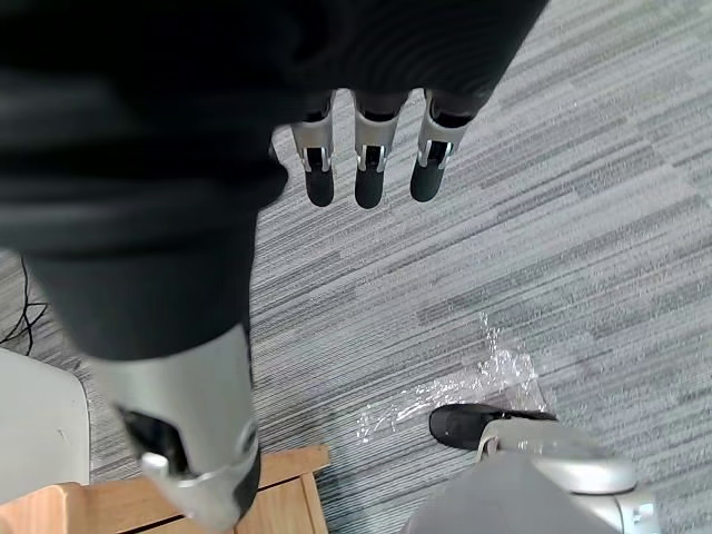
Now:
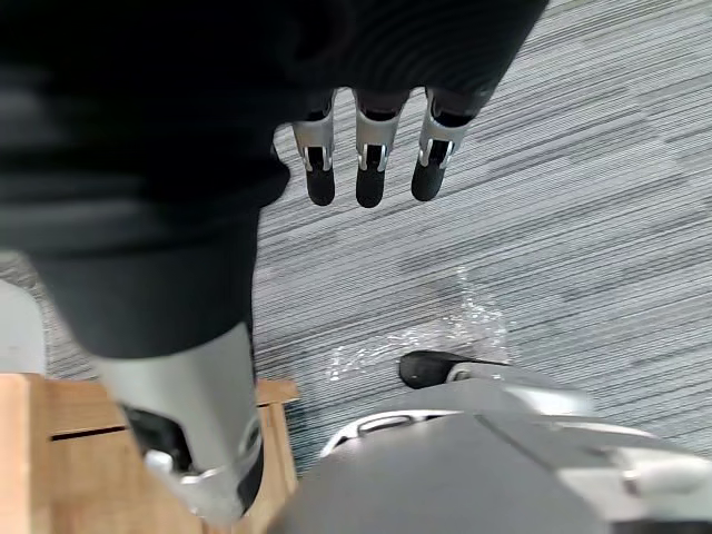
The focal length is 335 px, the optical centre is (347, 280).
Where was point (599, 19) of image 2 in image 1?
[586, 59]
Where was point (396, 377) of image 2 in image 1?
[428, 434]
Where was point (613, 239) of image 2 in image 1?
[637, 269]
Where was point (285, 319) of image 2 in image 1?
[311, 381]
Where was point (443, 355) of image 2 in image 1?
[475, 407]
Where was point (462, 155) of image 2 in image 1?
[468, 201]
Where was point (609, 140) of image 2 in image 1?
[615, 171]
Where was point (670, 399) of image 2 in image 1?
out of view
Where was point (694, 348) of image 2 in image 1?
out of view
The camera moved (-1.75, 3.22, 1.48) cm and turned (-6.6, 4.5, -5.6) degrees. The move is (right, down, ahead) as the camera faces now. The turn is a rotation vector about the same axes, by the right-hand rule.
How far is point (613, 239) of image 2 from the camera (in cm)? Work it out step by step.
Match in image 1: (637, 269)
Lens distortion: small
Corrected for the turn = (637, 269) rotated by (6.6, -4.5, 5.6) degrees = (597, 258)
Disparity in y = 258 - 239 = 19 px
Pixels from centre = 258 - 280 = -22 px
Depth = (focal length · move down - pixels from centre · move ahead) / disparity = (335 · 3.22 - (-22) · 1.48) / 19 = (1078.7 - (-32.56)) / 19 = 1111.26 / 19 = 58.5 cm
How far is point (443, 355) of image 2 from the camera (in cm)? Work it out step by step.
Match in image 1: (475, 407)
Lens distortion: small
Corrected for the turn = (475, 407) rotated by (6.6, -4.5, 5.6) degrees = (431, 372)
Disparity in y = 372 - 355 = 17 px
Pixels from centre = 372 - 280 = 92 px
Depth = (focal length · move down - pixels from centre · move ahead) / disparity = (335 · 3.22 - 92 · 1.48) / 17 = (1078.7 - 136.16) / 17 = 942.54 / 17 = 55.4 cm
